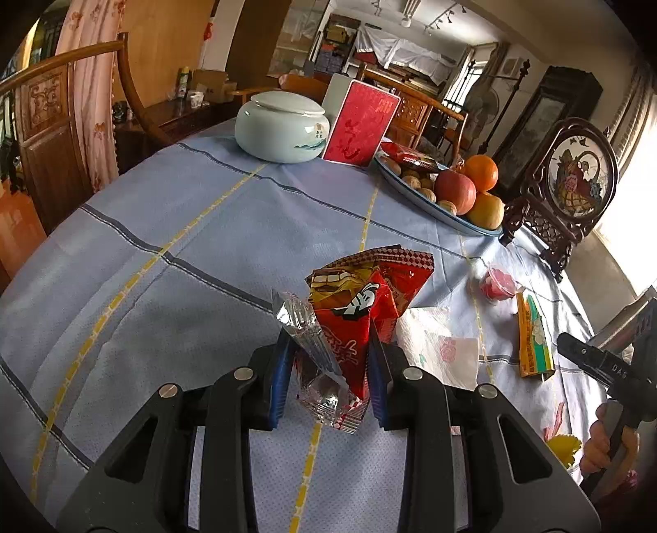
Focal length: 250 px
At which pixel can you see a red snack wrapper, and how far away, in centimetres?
(x=361, y=312), 10.2 centimetres
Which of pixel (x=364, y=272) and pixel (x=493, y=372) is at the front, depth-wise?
pixel (x=364, y=272)
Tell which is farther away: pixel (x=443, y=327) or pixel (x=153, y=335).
pixel (x=443, y=327)
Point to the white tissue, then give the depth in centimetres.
(x=439, y=349), 18.6 centimetres
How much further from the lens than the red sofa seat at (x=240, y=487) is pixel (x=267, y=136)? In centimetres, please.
no red sofa seat in this image
